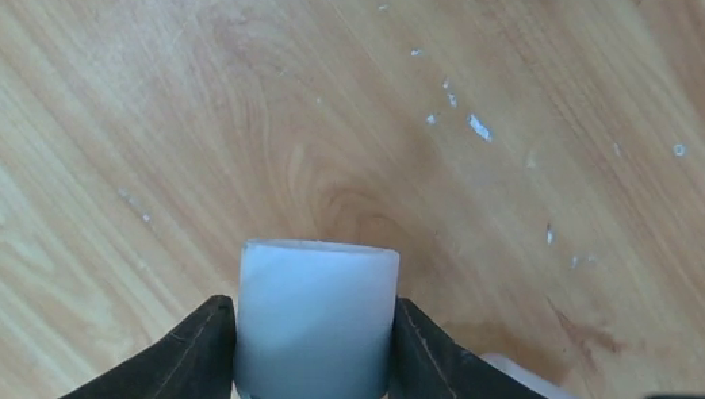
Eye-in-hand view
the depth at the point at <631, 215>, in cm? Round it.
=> Roughly 17 cm.
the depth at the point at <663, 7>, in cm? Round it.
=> Roughly 15 cm.
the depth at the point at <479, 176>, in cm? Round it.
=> Roughly 17 cm.
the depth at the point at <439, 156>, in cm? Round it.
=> Roughly 16 cm.
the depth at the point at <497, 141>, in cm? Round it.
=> Roughly 16 cm.
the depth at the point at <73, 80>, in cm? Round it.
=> Roughly 16 cm.
